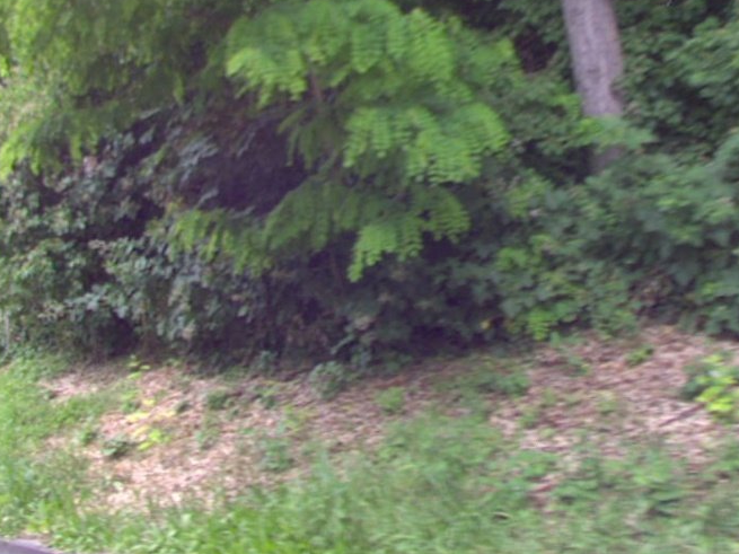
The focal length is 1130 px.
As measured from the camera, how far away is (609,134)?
26.8 ft

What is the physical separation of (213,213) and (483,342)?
2556 millimetres

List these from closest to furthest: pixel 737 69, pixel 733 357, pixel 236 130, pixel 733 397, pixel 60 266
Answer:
pixel 733 397 < pixel 733 357 < pixel 737 69 < pixel 236 130 < pixel 60 266

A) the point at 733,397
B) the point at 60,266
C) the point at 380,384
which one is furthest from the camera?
the point at 60,266

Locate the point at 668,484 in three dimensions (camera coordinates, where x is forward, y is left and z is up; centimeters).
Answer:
(569, -149, -101)

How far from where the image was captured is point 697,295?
7.41 m

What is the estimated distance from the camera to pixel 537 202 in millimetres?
7919

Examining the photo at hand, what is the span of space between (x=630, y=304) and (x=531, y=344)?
28.2 inches

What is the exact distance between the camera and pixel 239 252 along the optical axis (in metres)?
9.30

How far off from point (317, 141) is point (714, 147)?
2.86m

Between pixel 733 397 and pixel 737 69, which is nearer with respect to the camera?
pixel 733 397

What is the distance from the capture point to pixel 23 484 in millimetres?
7632

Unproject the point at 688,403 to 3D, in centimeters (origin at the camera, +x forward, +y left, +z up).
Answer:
(645, -180, -70)

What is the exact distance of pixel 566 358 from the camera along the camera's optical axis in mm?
7574

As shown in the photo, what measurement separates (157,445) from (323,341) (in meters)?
1.56

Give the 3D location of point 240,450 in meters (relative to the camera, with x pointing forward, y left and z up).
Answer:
(7.91, 0.92, -1.20)

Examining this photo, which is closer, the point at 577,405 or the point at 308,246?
the point at 577,405

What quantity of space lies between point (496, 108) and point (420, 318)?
1.73 m

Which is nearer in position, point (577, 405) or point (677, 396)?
point (677, 396)

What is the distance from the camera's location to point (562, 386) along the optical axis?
7177 millimetres

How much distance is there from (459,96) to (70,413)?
15.0ft

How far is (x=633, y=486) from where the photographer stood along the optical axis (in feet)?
19.4

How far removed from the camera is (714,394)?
21.2 feet
